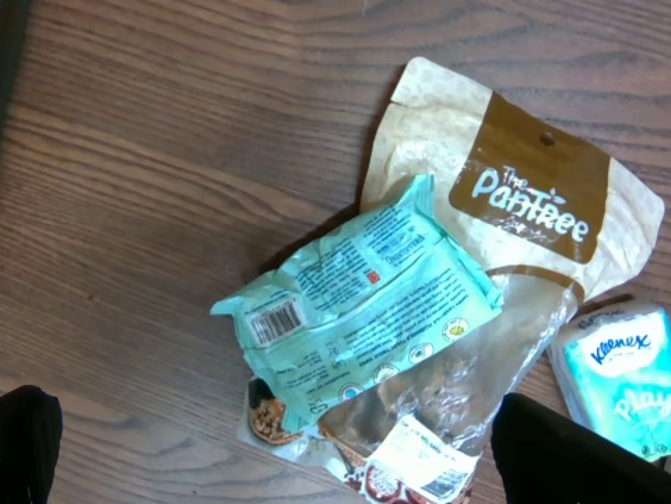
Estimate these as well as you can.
Q1. Suppose the Kleenex pack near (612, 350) was accidentally set down in the teal packet near (379, 293)'s spot. To return it, should it go right or left in this view?
A1. right

Q2. If things can only be pushed rightward in the camera's view, which of the Kleenex pack or the teal packet near (379, 293) should be pushed to widen the gap between them?
A2. the Kleenex pack

